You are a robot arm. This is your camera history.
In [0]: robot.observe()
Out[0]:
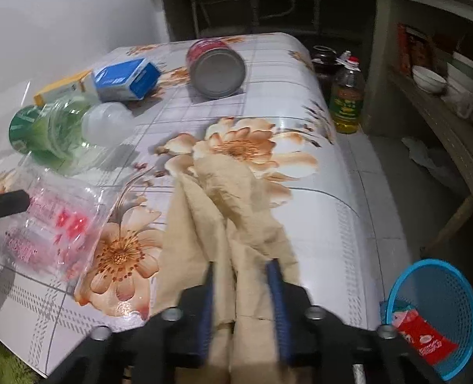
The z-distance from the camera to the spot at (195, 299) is 8.6 cm.
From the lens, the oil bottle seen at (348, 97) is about 88.0 cm away.
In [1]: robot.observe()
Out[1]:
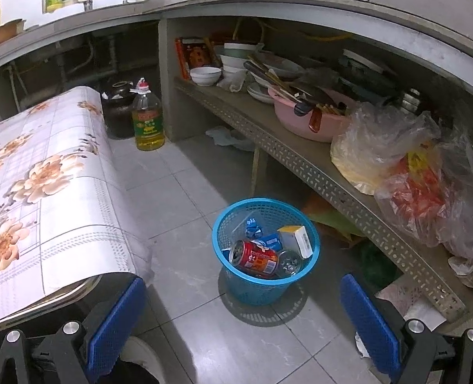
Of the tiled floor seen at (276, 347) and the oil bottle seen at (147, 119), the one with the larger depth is the oil bottle.
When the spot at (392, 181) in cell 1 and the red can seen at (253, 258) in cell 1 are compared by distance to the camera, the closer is the spot at (392, 181) in cell 1.
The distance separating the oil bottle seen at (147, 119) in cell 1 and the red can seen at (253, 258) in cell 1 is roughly 92.2 cm.
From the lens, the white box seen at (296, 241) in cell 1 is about 53.1 cm away.
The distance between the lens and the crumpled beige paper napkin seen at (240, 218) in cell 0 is 13.2 cm.
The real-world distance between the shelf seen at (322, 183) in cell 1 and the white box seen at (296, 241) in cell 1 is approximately 14.4 cm.
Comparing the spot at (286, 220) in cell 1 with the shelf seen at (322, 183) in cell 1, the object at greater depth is the spot at (286, 220) in cell 1.
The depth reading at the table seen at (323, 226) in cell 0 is 14.6 cm.
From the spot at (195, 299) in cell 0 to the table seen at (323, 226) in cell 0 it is 9.5 cm.
